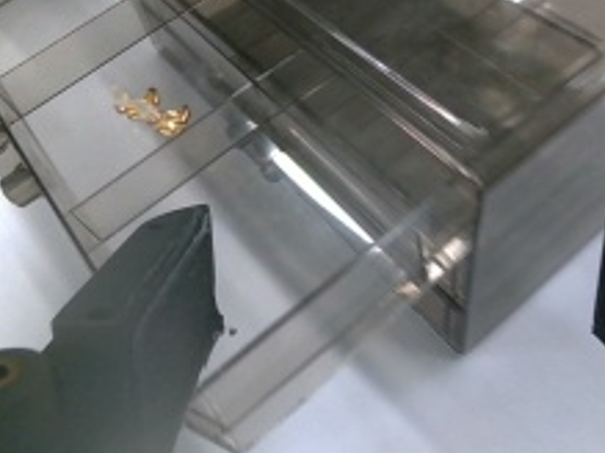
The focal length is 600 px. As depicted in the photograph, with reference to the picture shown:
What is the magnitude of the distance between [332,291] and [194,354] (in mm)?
44

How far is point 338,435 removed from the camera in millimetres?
207

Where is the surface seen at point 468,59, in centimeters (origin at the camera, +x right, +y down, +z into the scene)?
(4.2, -4.2, 14.8)

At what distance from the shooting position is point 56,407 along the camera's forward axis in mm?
64

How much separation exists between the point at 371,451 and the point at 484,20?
0.141 m

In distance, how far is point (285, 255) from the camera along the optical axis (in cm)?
24.8

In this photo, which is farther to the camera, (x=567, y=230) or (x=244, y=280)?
(x=244, y=280)

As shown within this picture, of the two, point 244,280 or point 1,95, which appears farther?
point 244,280

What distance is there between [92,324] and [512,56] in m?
0.121

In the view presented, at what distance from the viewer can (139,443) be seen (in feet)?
0.244

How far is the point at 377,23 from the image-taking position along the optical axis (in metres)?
0.162

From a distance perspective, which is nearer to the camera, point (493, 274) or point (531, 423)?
point (493, 274)

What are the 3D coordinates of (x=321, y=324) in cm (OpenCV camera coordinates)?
(0.5, 2.2, 13.7)

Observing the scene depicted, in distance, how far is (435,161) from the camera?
0.137 m

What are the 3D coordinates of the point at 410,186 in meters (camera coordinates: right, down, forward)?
(0.027, -0.010, 0.148)

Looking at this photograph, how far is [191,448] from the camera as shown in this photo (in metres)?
0.215

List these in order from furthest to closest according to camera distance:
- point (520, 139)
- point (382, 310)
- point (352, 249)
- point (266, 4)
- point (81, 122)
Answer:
point (81, 122), point (352, 249), point (266, 4), point (382, 310), point (520, 139)

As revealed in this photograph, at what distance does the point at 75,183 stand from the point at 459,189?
0.697ft

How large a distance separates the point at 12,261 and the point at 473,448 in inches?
8.20

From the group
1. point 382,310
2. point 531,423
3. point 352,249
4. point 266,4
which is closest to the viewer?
point 382,310

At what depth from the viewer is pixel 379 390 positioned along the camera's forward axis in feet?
0.694

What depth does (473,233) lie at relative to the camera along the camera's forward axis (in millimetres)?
143

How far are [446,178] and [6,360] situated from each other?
0.096 metres
